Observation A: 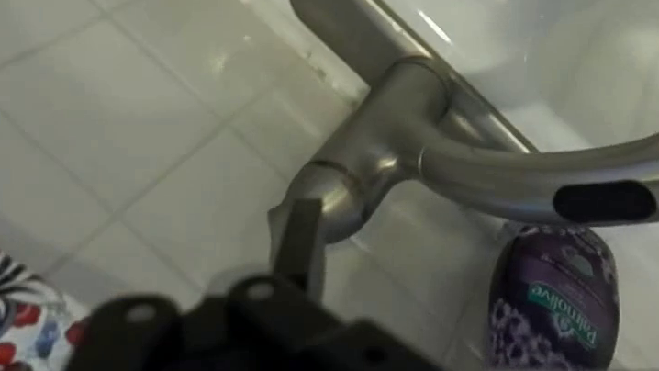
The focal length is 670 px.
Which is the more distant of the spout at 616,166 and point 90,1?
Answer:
Point 90,1
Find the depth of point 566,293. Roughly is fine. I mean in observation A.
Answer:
Approx. 46 cm
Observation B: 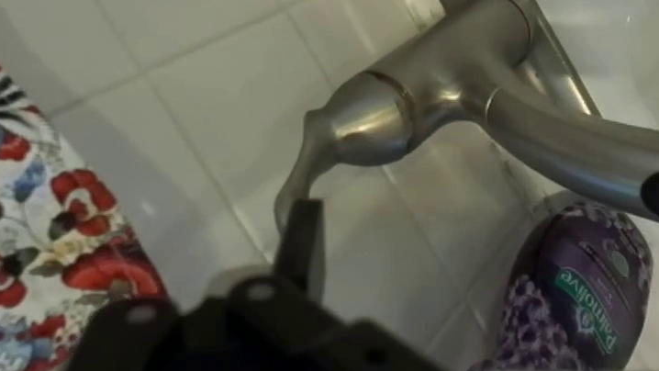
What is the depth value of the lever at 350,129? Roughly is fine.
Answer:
Approx. 33 cm
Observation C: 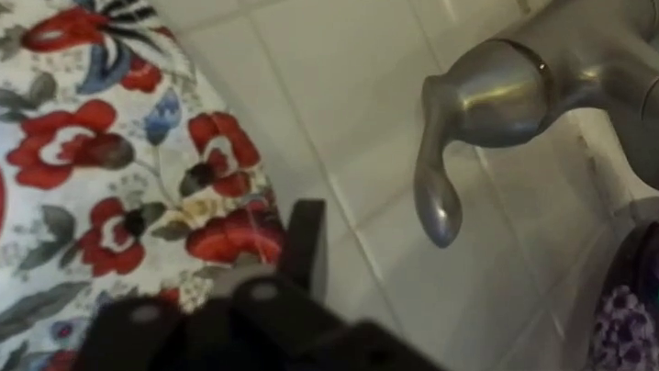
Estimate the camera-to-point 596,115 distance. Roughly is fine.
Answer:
Approx. 45 cm
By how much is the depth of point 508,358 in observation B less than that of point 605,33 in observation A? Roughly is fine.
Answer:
23 cm
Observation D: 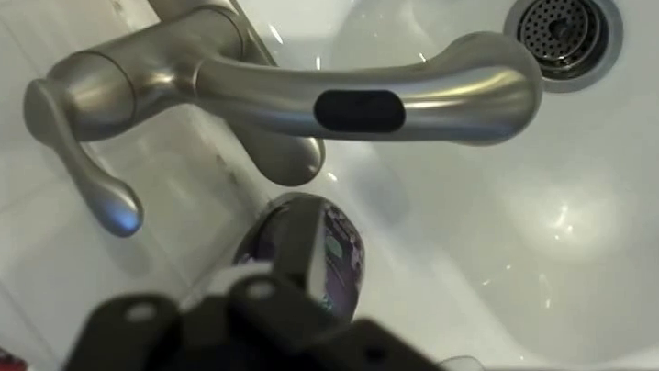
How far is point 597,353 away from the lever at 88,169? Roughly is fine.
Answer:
Approx. 47 cm
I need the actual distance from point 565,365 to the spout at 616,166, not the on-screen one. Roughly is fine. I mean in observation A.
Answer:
Approx. 20 cm
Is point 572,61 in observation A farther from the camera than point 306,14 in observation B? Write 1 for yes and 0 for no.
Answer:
1
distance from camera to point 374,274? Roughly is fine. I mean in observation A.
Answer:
Approx. 47 cm
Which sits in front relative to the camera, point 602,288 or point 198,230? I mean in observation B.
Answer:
Point 198,230
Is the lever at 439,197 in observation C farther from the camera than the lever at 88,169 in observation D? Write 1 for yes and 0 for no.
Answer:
0
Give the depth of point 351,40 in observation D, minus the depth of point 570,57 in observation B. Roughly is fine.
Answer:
11 cm
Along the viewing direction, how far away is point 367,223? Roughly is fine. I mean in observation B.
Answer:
Approx. 41 cm
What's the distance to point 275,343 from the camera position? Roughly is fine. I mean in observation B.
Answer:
Approx. 10 cm
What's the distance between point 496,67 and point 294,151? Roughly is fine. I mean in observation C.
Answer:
Approx. 10 cm
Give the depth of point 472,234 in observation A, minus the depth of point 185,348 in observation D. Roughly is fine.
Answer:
44 cm
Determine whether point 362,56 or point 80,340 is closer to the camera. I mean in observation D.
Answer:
Point 80,340
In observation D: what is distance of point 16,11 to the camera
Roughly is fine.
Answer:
Approx. 45 cm
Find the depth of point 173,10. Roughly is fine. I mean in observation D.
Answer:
Approx. 52 cm
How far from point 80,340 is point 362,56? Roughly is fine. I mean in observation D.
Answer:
Approx. 50 cm
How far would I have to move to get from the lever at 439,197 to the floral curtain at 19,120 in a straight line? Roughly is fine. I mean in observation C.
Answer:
Approx. 13 cm
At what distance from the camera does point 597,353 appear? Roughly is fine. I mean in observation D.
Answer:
Approx. 59 cm
